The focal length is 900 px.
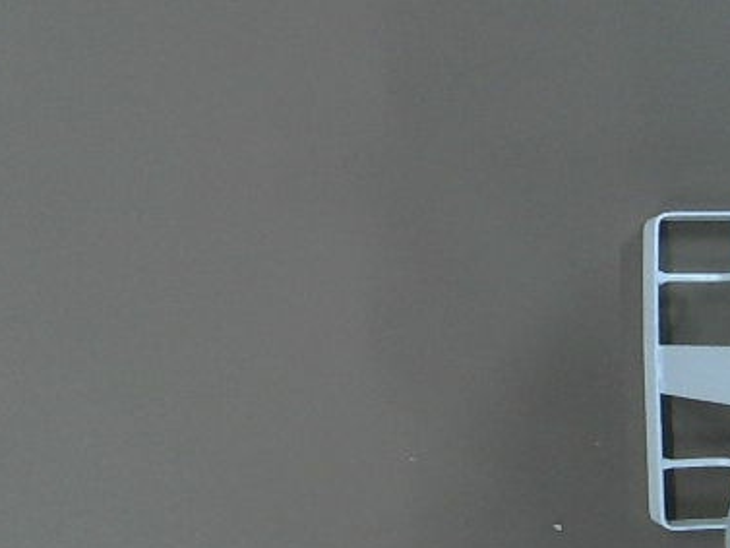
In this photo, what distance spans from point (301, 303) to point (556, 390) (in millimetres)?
115

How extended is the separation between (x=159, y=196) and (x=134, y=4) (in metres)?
0.08

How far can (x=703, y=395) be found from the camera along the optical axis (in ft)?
1.08

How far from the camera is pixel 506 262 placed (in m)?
0.39

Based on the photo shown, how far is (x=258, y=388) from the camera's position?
0.38 meters

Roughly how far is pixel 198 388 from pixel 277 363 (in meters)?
0.04

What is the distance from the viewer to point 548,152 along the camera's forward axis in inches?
15.53

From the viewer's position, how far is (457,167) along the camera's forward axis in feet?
1.29

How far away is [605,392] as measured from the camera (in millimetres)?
387

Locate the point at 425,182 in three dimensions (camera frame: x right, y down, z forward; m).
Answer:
(0.025, -0.039, 0.392)

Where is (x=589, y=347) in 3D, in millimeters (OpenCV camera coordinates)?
(96, 32, 388)

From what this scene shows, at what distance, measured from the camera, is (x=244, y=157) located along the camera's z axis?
1.280 ft

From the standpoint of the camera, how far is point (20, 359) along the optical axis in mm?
380

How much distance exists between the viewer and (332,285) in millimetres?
387

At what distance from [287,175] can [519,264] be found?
10.7 cm

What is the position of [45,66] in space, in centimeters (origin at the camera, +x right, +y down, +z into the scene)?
(-13.8, -8.9, 39.1)

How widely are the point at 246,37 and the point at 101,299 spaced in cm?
12.9
